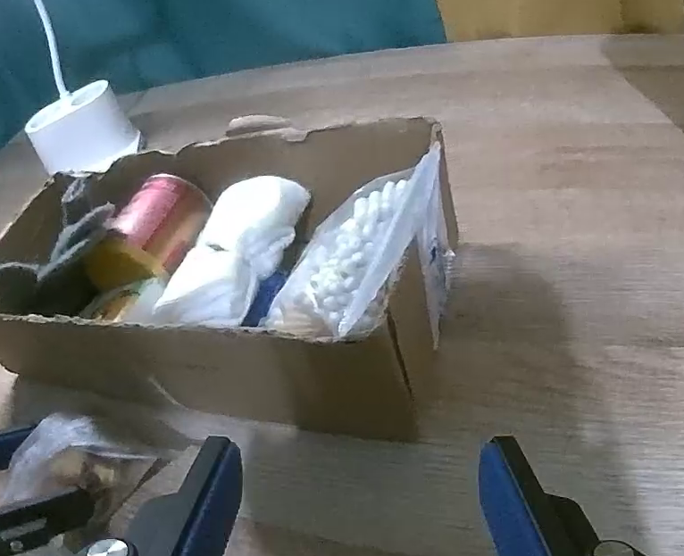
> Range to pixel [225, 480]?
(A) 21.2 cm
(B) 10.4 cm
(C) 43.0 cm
B
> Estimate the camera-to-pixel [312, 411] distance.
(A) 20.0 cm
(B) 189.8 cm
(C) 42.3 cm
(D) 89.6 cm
A
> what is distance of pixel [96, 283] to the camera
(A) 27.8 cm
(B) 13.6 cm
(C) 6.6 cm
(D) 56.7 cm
A
